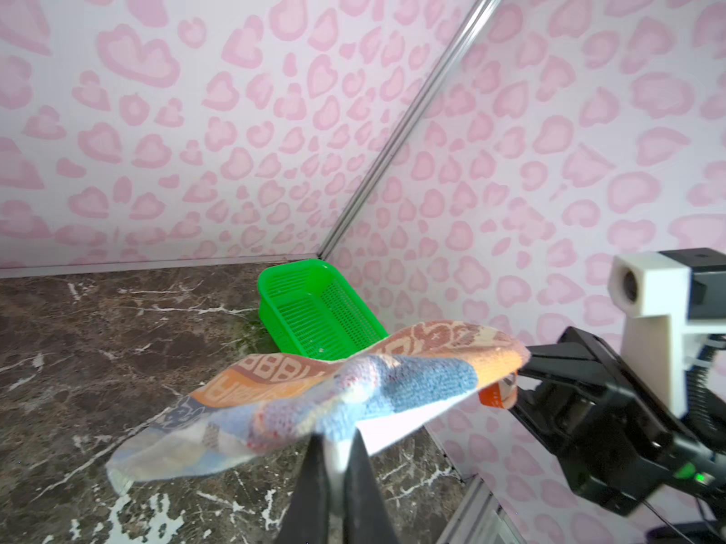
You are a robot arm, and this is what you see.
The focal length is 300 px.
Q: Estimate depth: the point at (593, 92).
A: 0.620 metres
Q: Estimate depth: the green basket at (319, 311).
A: 0.823 metres
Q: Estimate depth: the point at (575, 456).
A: 0.217 metres
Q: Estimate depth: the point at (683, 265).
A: 0.186 metres
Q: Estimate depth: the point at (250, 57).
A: 0.492 metres
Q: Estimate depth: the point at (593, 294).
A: 0.652 metres
